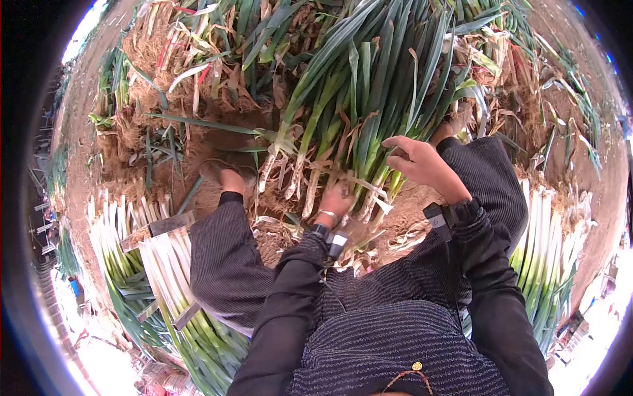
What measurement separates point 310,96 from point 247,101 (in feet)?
0.795

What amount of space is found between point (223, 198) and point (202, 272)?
0.270m

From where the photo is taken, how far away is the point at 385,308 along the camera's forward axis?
10.84 inches

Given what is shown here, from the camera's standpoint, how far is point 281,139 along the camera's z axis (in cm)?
59.9

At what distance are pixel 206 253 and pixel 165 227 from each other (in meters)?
0.184

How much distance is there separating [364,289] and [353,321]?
0.543ft

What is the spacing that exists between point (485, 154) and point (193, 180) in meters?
0.988

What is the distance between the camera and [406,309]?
0.254 m

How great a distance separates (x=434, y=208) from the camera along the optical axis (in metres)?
0.307

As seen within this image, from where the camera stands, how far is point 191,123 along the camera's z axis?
0.629 metres

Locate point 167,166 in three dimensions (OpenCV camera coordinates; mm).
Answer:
(-797, -179, 706)

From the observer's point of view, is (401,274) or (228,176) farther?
(228,176)

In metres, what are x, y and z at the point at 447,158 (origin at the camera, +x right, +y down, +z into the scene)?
(0.296, -0.120, 0.468)

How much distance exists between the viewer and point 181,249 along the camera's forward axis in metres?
0.497

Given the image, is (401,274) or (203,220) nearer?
(401,274)

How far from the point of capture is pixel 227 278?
0.383m

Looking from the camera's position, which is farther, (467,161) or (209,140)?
(209,140)

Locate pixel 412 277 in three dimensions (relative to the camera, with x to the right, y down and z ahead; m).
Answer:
(0.166, 0.158, 0.397)

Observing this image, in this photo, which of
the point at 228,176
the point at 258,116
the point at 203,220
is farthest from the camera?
the point at 258,116

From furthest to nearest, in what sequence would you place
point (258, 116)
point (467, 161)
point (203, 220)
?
point (258, 116) > point (203, 220) > point (467, 161)

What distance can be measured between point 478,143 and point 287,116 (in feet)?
1.784

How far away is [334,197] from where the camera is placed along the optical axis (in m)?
0.528

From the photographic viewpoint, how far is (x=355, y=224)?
656mm
